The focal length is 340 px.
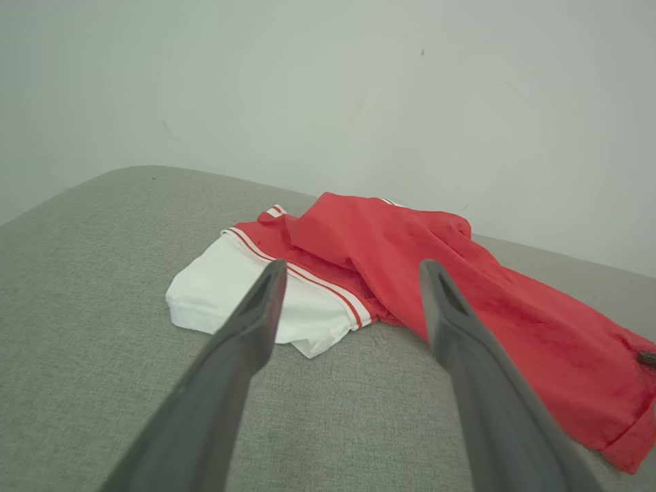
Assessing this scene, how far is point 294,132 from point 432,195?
0.29 meters

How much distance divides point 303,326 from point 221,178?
1.032 ft

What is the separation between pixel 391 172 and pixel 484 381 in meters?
0.59

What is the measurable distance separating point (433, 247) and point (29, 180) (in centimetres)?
73.3

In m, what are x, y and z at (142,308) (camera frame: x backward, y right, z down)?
(-0.247, -0.132, 0.045)

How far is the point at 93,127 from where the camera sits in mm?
581

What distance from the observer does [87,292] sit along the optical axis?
0.831ft

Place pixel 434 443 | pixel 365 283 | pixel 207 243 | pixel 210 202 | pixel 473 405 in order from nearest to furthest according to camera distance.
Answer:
pixel 473 405
pixel 434 443
pixel 365 283
pixel 207 243
pixel 210 202

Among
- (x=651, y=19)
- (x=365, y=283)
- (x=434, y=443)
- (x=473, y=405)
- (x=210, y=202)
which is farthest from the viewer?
(x=651, y=19)

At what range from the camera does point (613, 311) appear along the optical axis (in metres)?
0.38

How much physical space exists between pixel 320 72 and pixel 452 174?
0.30 metres

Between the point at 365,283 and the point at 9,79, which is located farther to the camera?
the point at 9,79

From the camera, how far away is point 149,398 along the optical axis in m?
0.20

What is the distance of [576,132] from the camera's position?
0.58 meters

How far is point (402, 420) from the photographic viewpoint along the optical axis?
21.6cm

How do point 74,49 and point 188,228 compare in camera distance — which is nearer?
point 188,228

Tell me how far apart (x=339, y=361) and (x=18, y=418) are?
18.2cm

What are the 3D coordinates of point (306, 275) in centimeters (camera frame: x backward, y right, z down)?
(-27.7, -1.7, 2.4)

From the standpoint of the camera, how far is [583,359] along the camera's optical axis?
255 mm

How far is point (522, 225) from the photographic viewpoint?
679 mm

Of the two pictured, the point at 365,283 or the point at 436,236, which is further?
the point at 436,236

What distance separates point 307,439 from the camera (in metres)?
0.20

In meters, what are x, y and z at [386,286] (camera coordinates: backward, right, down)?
(-0.270, 0.048, 0.033)
